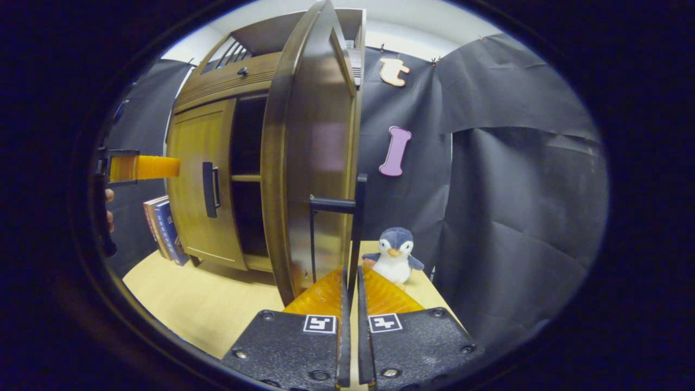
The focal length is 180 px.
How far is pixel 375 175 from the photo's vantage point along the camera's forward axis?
893 millimetres

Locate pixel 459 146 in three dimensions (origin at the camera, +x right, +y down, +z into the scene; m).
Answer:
(0.561, -0.305, 0.715)

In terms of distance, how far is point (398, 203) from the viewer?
93.6cm

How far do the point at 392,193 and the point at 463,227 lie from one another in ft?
1.41

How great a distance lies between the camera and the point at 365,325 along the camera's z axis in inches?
2.37

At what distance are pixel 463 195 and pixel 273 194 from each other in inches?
33.67

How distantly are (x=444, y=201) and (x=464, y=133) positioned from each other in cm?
46.5

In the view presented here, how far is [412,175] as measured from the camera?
903 mm

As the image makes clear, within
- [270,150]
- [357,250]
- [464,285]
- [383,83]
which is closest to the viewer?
[270,150]

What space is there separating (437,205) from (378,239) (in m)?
0.42

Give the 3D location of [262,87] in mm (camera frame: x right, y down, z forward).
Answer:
(-188, -277, 270)

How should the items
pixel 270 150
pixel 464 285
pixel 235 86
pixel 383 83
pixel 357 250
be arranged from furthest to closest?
pixel 383 83
pixel 464 285
pixel 235 86
pixel 357 250
pixel 270 150

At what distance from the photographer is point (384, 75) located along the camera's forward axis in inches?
29.73

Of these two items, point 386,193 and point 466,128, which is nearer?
point 466,128

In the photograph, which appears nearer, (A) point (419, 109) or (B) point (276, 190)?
(B) point (276, 190)

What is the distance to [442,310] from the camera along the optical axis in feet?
0.20

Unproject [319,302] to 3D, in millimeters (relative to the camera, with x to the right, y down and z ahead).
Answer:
(-17, 68, 84)

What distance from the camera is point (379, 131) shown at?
33.15 inches

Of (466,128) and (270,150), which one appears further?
(466,128)

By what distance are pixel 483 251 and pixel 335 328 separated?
0.72 m

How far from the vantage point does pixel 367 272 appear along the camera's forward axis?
0.13m

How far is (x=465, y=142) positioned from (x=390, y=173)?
438 mm

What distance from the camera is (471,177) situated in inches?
25.24
